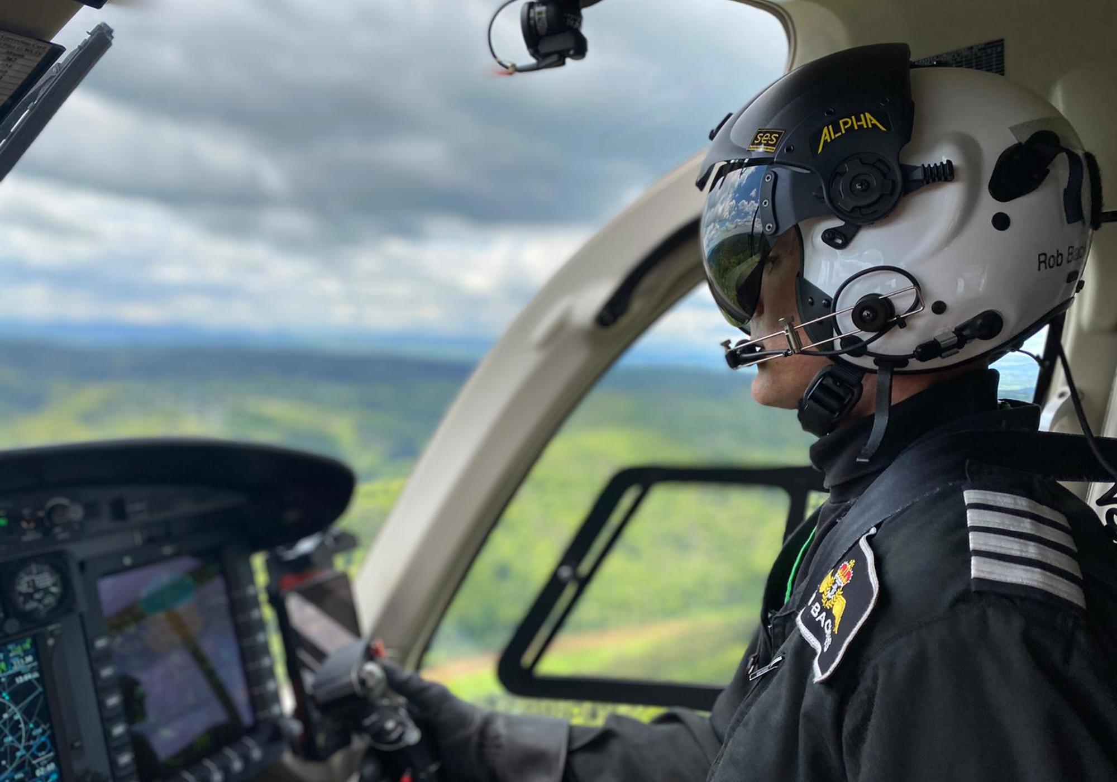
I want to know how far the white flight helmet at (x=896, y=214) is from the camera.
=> 34.4 in
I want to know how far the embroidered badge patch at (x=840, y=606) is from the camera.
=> 31.8 in
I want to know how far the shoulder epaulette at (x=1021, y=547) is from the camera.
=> 30.8 in
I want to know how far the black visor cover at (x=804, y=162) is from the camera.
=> 35.2 in
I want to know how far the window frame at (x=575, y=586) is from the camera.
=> 65.5 in
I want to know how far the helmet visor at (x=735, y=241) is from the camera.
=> 36.8 in
